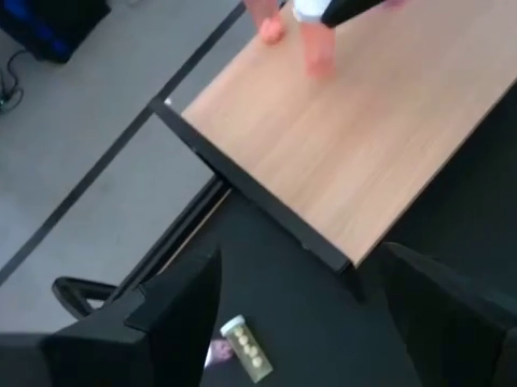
the olive bottle at pixel (246, 346) left or right of hand	Left.
the olive bottle at pixel (246, 346) depth from viewpoint	354 mm.
